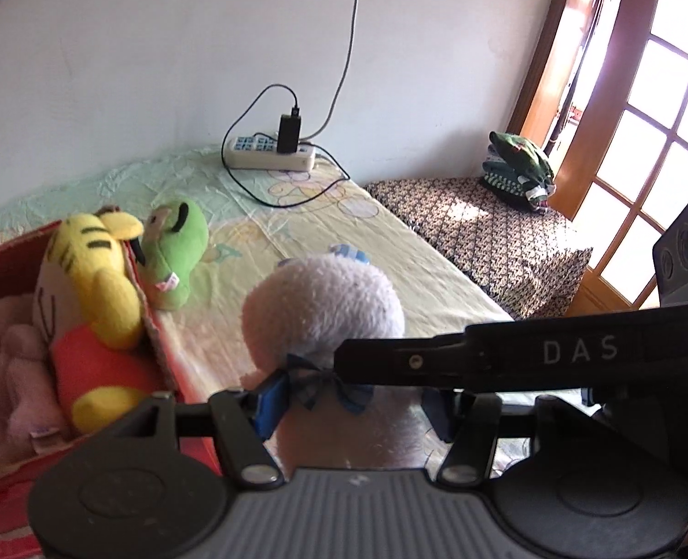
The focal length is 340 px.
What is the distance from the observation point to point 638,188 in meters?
1.098

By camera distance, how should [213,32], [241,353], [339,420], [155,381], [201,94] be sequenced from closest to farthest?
[339,420]
[155,381]
[241,353]
[213,32]
[201,94]

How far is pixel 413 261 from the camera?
18.20 inches

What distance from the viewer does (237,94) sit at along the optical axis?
0.603m

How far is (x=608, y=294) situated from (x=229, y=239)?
1.729m

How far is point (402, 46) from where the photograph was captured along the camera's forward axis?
2.401 ft

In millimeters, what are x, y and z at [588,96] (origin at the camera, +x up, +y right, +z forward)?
(899, 1149, 1145)

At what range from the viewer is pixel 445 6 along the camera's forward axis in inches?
27.28

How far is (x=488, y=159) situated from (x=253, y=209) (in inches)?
37.12

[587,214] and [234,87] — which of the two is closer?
[234,87]

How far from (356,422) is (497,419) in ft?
0.195

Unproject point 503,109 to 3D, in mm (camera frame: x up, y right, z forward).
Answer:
(687, 625, 1131)

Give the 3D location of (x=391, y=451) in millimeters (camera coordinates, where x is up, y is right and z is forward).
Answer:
(-66, 18, 119)

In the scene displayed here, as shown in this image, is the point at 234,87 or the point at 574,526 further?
the point at 234,87

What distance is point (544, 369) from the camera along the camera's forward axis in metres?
0.073

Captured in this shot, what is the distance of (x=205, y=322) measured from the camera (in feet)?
1.045

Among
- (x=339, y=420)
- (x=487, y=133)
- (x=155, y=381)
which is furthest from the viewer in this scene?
(x=487, y=133)

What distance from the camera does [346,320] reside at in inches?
5.17

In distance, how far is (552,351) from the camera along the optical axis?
0.073 meters

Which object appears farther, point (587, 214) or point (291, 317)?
point (587, 214)

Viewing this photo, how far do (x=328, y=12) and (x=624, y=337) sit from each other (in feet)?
2.584

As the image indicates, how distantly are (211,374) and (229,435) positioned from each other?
22.9 centimetres

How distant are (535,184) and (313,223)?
0.882 meters
